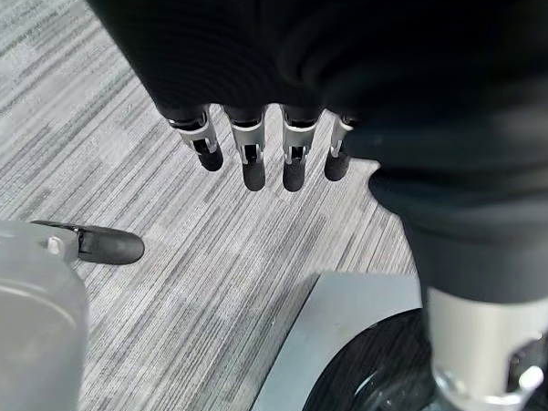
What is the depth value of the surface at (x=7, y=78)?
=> 49.6 cm.
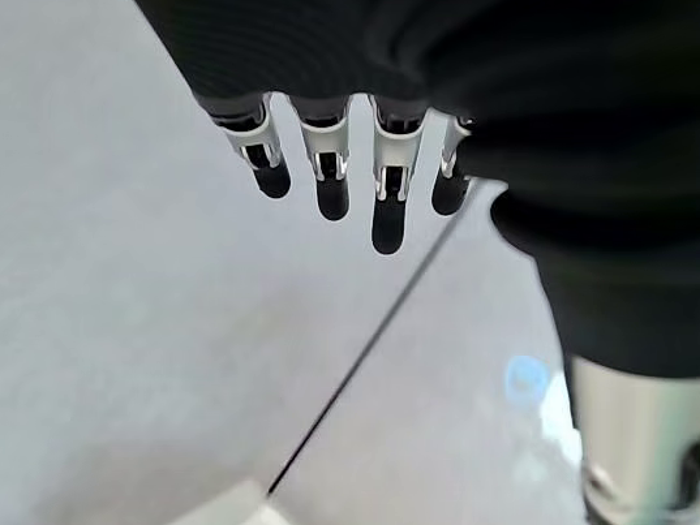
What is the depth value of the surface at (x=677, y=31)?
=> 4.4 cm.
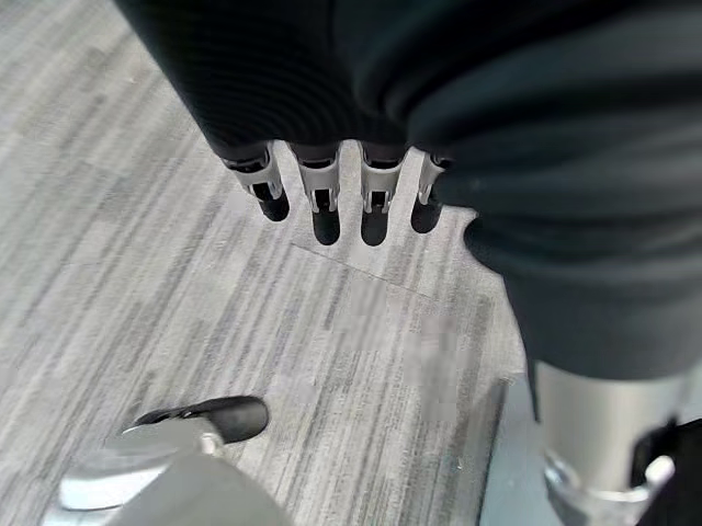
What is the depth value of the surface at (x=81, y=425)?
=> 47.5 cm.
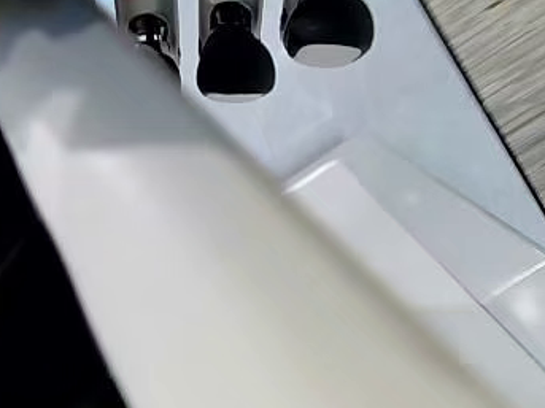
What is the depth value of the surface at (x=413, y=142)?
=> 48.4 cm.
